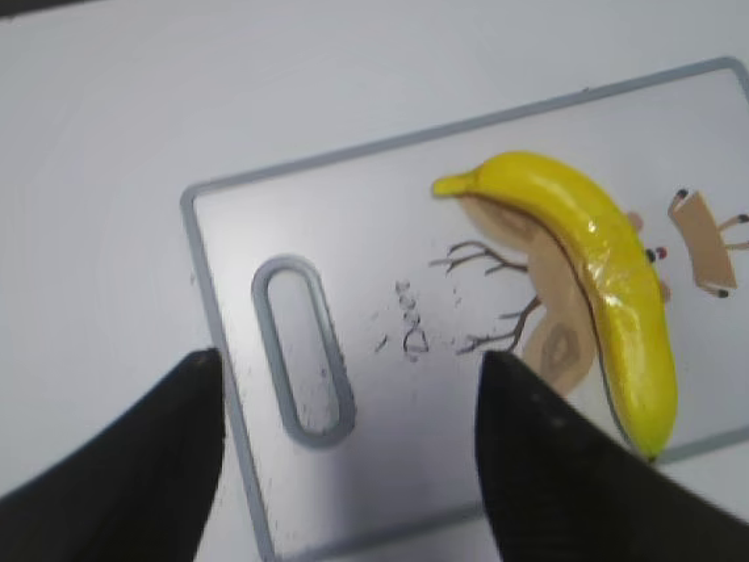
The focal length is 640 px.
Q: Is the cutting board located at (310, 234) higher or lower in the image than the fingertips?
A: higher
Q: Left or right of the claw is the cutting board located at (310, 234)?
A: left
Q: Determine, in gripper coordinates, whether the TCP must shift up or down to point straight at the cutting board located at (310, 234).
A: down
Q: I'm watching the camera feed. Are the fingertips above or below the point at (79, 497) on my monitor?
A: above
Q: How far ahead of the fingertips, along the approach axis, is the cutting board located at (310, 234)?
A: 254mm
